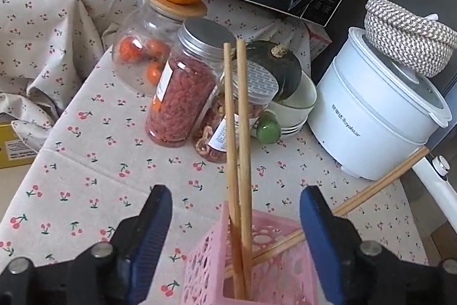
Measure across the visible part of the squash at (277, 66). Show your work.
True span ≈ 9.0 cm
Endpoints: (260, 40), (294, 92)
Span in the image = √((294 − 260)² + (92 − 40)²) = 62 px
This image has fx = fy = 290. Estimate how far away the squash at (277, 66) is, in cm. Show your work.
Depth = focal length × true span / span in the image = 290 × 9.0 / 62 = 42.1 cm
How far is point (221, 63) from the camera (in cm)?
27.9
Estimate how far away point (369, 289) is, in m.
0.061
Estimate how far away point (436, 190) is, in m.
0.382
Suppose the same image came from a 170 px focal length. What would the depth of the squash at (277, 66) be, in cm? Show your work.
Depth = focal length × true span / span in the image = 170 × 9.0 / 62 = 24.7 cm
